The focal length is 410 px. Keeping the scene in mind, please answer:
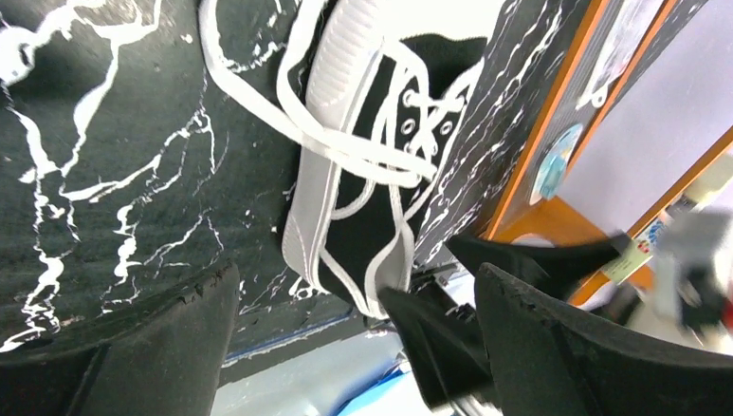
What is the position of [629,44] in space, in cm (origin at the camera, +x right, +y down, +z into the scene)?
(27.0, -16.8, 42.2)

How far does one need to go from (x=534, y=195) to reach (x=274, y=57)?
0.521 m

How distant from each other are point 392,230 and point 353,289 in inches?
2.12

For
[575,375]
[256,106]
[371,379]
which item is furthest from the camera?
[371,379]

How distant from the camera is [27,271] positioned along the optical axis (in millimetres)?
186

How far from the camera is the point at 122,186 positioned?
189mm

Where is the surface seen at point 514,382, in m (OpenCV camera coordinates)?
(0.039, 0.046, 0.107)

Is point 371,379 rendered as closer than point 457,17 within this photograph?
No

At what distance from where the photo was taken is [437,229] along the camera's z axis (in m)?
0.518

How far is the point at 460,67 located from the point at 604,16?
22.7cm

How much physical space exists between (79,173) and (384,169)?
0.140 m

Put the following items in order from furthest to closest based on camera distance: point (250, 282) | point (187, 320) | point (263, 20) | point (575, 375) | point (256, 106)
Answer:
point (250, 282) > point (256, 106) > point (263, 20) > point (187, 320) > point (575, 375)

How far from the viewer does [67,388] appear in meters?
0.060

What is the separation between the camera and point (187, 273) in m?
0.261

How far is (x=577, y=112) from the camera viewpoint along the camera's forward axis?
498mm

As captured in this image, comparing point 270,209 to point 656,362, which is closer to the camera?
point 656,362

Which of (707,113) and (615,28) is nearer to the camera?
(615,28)

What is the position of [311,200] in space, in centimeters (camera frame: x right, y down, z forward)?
(-3.4, -0.4, 25.3)

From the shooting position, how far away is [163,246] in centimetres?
23.2

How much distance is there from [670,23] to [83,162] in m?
0.700

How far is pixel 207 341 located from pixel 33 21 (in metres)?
0.116

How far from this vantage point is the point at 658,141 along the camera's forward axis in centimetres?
65.3

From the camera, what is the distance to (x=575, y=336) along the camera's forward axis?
0.256ft
